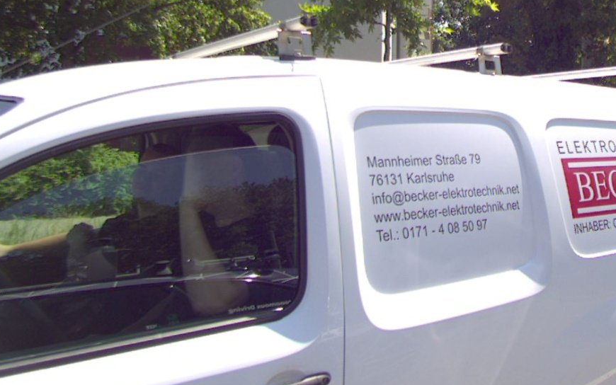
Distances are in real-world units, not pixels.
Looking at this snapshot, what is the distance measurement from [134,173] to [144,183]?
0.16 feet

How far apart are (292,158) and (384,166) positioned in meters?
0.28

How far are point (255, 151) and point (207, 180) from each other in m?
0.46

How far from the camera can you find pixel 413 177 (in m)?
2.21

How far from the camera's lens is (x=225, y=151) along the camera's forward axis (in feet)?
6.35

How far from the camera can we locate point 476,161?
2347 mm

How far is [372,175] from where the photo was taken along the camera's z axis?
2132 mm

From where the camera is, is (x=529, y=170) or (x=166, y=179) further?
(x=529, y=170)

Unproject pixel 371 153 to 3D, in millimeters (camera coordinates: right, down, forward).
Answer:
(197, -117, 2165)

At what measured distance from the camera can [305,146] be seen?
2078 millimetres

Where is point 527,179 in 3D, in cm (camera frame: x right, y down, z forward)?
(79, -4, 244)

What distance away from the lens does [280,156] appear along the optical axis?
2.24m

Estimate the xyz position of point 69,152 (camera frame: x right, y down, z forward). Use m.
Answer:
(-0.54, -0.09, 1.74)

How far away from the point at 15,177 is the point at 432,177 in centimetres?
117

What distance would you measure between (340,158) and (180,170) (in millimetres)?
439

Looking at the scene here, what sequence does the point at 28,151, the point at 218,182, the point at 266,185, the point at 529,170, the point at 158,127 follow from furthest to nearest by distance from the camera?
the point at 529,170 → the point at 266,185 → the point at 218,182 → the point at 158,127 → the point at 28,151

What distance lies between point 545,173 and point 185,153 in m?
1.31

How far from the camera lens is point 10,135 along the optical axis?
174 centimetres

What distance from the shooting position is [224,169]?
224 cm

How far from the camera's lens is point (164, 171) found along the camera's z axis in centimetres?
179

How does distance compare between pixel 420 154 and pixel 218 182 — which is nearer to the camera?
pixel 218 182

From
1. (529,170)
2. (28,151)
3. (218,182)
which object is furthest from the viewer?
(529,170)

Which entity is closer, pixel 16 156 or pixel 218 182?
pixel 16 156
